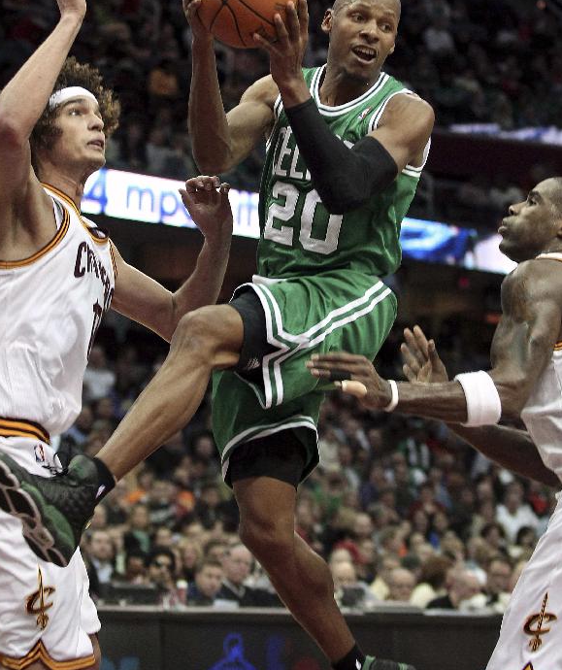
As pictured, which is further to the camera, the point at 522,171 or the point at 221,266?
the point at 522,171

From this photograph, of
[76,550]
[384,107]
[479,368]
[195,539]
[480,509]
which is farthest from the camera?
[479,368]

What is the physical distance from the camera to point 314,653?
391 inches

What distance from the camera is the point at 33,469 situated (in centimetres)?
425

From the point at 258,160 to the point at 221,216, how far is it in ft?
36.8

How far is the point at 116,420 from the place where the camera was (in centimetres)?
1404

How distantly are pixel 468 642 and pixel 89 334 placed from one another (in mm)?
6637

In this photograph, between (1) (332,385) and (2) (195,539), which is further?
(2) (195,539)

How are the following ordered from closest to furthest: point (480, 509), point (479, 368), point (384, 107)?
point (384, 107), point (480, 509), point (479, 368)

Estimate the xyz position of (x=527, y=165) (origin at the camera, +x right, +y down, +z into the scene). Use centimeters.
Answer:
(416, -286, 2334)

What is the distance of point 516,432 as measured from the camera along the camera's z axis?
17.2 feet

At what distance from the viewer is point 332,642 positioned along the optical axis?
508cm

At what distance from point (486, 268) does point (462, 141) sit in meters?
4.50

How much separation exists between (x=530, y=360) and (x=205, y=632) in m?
5.54

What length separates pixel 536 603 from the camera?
4497mm

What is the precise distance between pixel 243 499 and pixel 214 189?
1179mm

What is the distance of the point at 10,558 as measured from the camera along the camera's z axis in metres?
4.14

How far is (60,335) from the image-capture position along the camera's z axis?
4.42 m

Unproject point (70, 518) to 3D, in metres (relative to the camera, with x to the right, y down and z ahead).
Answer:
(-0.60, 0.52, 3.92)

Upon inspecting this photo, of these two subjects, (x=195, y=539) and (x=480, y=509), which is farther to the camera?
(x=480, y=509)

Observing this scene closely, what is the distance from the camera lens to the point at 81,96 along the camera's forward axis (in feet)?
15.7

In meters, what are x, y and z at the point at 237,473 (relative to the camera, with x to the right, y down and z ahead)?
(-0.16, 0.50, 5.01)

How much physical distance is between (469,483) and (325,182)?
1249 centimetres
